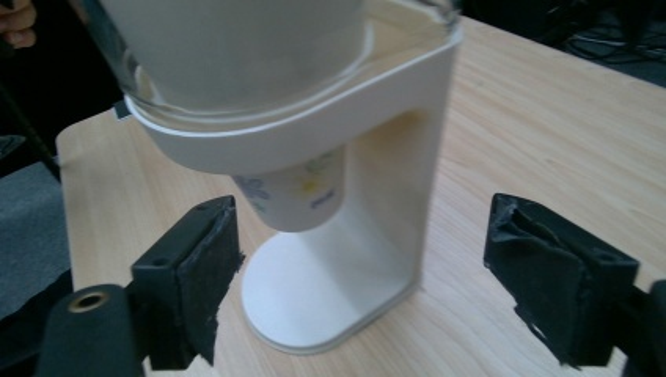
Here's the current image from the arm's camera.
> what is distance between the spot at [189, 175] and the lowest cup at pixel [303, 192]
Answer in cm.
25.4 centimetres.
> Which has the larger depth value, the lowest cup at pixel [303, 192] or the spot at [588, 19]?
The spot at [588, 19].
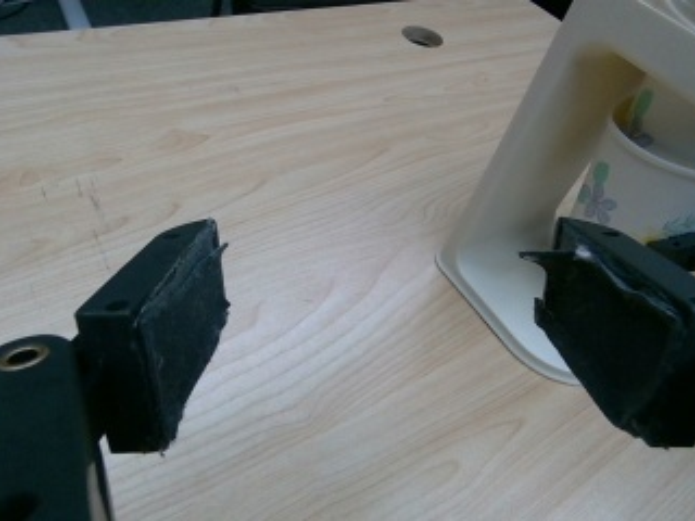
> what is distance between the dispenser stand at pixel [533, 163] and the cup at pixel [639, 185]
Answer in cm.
5.8 centimetres.
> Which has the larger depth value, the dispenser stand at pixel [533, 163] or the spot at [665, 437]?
The dispenser stand at pixel [533, 163].
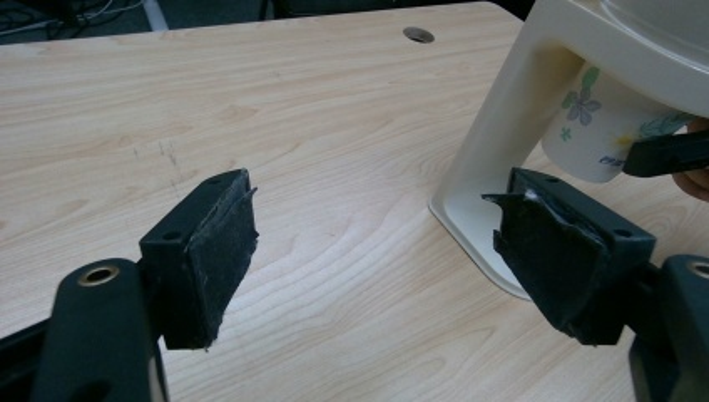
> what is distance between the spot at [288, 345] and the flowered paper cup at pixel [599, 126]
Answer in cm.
23.2 centimetres.
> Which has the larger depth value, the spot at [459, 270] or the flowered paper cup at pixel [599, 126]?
The spot at [459, 270].
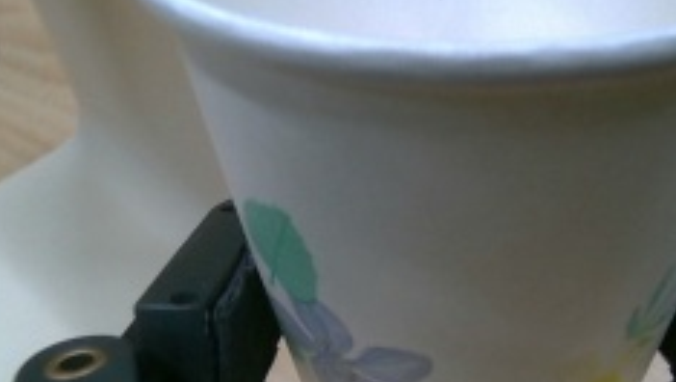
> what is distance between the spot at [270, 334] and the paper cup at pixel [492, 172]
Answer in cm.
5.0 centimetres.
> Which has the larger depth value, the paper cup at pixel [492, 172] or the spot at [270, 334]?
The spot at [270, 334].
